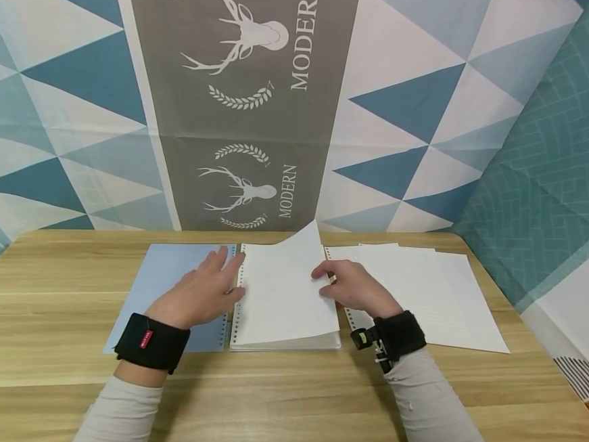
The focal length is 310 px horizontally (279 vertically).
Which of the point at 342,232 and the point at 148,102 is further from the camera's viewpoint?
the point at 342,232

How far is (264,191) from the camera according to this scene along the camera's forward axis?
64.6 centimetres

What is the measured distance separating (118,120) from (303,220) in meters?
0.41

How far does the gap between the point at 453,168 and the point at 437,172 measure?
0.109 feet

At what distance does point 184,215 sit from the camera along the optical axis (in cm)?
68.3

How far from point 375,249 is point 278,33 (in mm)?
493

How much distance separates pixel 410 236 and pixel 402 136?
293 mm

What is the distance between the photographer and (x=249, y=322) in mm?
517

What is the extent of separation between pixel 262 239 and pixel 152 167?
0.902 ft

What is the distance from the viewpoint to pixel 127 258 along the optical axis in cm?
63.8

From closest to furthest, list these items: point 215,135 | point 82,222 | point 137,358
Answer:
point 137,358, point 215,135, point 82,222

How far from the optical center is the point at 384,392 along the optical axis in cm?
46.1

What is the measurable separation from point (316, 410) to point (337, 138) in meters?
0.48

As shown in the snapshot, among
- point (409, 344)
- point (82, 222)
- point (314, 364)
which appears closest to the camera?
point (409, 344)

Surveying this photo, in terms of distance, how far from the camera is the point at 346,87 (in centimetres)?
50.3

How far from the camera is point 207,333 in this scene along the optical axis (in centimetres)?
51.2

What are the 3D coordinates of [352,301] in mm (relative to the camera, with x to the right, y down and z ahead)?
(80, 124, 433)

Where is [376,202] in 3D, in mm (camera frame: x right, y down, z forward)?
(179, -45, 687)

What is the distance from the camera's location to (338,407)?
436 mm

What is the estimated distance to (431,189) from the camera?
66.9 cm

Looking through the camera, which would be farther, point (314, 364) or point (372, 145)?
point (372, 145)

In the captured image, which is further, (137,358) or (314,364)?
(314,364)

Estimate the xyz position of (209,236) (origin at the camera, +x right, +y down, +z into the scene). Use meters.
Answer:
(-0.192, 0.038, 0.710)
